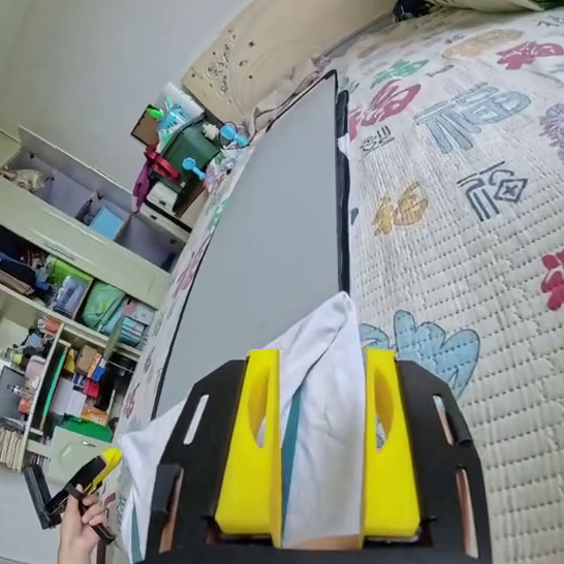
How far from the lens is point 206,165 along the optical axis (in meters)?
3.56

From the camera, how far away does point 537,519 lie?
0.434 ft

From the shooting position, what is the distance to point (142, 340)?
166.70 inches

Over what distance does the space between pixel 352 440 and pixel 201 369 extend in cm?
52.5

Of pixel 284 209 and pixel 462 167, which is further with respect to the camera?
pixel 284 209

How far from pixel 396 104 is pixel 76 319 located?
467.9 cm

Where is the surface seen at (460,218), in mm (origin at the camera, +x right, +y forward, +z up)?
(267, 400, 111)

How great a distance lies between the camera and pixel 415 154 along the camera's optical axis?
582 mm

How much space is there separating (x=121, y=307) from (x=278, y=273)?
4.52 metres

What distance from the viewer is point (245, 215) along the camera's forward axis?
3.946 feet

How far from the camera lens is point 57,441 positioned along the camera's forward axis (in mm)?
2806

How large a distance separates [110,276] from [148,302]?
746 millimetres

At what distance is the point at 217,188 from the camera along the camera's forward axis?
8.524ft

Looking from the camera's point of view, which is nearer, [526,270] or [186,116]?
[526,270]

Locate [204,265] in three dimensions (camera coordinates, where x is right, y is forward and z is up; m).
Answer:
(-0.345, 1.298, 0.079)

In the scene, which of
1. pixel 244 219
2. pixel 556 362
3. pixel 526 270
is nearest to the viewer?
pixel 556 362

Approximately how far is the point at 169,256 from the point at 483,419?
5.57 m

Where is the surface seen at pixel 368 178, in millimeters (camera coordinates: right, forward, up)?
(194, 660, 250)

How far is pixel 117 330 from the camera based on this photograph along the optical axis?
344.9cm

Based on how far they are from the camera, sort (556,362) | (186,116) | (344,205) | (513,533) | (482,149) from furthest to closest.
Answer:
1. (186,116)
2. (344,205)
3. (482,149)
4. (556,362)
5. (513,533)

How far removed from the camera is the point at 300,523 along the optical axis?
0.933 feet

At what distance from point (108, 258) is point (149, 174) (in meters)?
1.53
